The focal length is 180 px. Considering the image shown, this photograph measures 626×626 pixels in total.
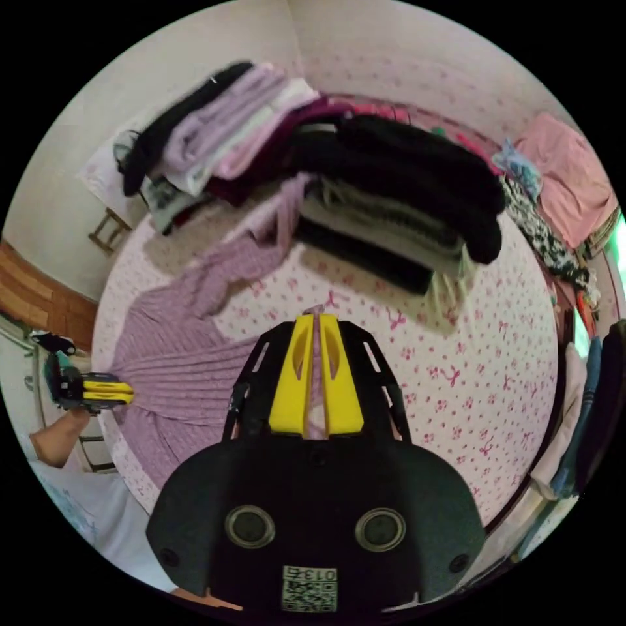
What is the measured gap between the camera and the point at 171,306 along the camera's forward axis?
0.264 metres

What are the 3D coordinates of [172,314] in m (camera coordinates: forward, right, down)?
(0.256, -0.242, -0.006)

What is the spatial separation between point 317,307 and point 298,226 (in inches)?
4.80

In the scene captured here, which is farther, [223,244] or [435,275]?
[223,244]

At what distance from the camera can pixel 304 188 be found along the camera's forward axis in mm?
215

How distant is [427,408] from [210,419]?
28.1cm

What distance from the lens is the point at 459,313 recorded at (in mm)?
206

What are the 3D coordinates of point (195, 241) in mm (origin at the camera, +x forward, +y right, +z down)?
(309, -243, -157)

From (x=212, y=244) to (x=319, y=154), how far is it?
0.255 meters

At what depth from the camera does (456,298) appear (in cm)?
21.3

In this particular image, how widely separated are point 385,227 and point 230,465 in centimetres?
21.9

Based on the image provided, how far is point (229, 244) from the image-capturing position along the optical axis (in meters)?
0.280

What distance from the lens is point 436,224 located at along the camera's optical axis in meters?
0.140

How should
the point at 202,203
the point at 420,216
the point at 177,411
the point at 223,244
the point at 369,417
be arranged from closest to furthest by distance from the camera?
the point at 369,417 < the point at 420,216 < the point at 177,411 < the point at 223,244 < the point at 202,203

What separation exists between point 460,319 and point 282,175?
0.429m

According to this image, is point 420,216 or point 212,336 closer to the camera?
point 420,216

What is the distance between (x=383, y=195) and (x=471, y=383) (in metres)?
0.251

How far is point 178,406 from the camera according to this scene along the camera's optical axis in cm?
20.9

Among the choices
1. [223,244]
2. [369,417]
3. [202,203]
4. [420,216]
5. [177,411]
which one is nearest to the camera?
[369,417]

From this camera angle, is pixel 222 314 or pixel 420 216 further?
pixel 222 314

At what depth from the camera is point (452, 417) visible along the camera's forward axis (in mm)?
170

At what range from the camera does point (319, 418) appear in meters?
0.196

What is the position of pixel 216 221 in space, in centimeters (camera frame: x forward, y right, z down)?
(31.7, -20.5, -20.1)
